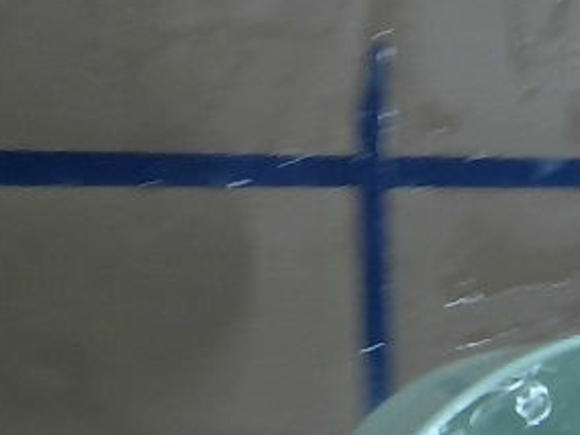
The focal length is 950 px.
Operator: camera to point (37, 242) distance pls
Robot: roughly 26.5 centimetres
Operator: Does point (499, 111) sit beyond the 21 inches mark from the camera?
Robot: no
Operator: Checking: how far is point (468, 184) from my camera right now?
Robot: roughly 30.8 centimetres
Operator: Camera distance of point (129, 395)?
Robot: roughly 27.5 centimetres
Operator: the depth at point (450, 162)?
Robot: roughly 30.5 centimetres
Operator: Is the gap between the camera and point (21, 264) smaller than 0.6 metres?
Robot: yes
